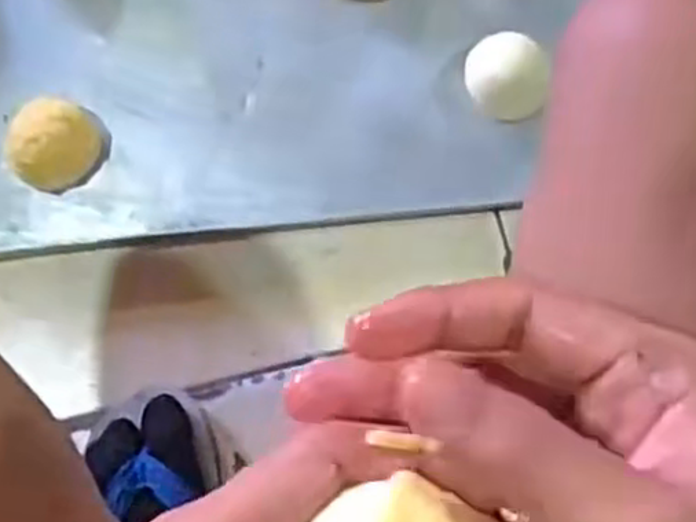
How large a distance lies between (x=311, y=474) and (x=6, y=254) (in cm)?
50.0

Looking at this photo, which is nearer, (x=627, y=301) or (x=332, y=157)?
(x=627, y=301)

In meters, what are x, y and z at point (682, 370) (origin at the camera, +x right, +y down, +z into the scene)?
(0.076, 0.025, 0.213)

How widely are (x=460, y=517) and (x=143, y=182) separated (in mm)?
526

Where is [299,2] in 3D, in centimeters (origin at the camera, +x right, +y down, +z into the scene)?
(-3.7, -19.4, 69.9)

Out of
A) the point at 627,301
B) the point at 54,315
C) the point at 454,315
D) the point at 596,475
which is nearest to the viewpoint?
the point at 596,475

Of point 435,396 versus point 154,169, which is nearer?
point 435,396

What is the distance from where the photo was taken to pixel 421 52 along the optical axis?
27.34 inches

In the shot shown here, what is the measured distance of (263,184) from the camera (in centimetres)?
69.0

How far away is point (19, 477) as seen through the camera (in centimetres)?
33.1

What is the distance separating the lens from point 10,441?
1.078ft

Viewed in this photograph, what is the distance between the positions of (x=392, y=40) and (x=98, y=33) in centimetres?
22.0

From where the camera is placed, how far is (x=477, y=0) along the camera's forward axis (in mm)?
696

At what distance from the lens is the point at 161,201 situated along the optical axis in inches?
27.08

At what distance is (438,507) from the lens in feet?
0.667

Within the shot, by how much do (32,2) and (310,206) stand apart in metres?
0.260

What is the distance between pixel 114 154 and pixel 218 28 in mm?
122

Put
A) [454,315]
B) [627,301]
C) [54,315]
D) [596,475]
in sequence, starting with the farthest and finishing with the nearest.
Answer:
[54,315]
[627,301]
[454,315]
[596,475]

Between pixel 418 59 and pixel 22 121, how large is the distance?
286mm

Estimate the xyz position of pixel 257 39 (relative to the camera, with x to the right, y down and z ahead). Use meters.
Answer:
(-0.067, -0.166, 0.698)

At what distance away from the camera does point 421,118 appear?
0.687 meters

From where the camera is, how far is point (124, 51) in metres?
0.699

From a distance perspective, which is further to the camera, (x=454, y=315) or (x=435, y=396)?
(x=454, y=315)
